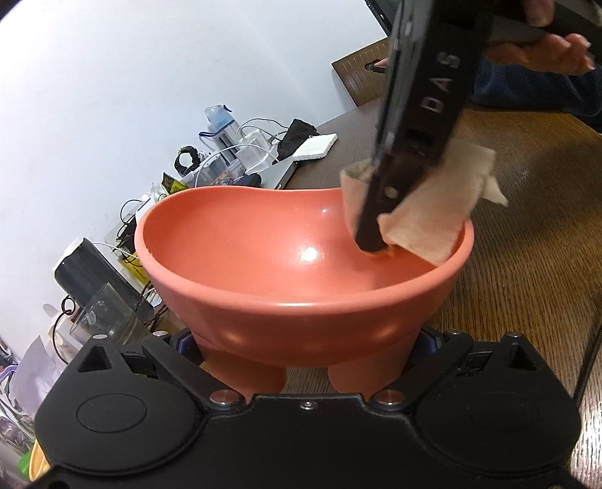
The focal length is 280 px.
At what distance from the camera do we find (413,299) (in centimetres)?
6.7

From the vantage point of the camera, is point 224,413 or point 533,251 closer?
point 224,413

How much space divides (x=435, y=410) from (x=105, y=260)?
45.5cm

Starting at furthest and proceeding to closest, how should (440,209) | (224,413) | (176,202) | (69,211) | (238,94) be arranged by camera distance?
(238,94) > (69,211) > (176,202) > (440,209) > (224,413)

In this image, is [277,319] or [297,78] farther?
[297,78]

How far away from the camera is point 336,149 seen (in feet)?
1.681

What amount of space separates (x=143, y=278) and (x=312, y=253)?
539 mm

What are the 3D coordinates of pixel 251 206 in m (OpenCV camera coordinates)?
(-0.035, -0.026, 0.164)

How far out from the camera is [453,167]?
97mm

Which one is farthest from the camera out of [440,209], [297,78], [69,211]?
[297,78]

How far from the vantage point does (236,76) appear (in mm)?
1021

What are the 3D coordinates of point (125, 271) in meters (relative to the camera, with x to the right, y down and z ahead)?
(-0.406, 0.046, 0.523)

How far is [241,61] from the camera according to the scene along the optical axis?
106.7 cm

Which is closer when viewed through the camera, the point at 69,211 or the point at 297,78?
the point at 69,211

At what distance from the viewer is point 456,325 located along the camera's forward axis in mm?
136

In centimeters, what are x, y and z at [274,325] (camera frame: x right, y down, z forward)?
(-0.8, 1.8, 6.4)

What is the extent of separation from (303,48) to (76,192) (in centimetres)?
143.2

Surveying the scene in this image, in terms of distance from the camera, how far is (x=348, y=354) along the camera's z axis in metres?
0.076

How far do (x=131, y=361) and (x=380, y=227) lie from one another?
0.366ft

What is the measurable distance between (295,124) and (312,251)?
60.3 centimetres

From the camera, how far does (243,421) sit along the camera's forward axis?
0.052 metres

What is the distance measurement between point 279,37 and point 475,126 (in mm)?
1510

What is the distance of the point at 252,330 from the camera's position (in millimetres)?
67
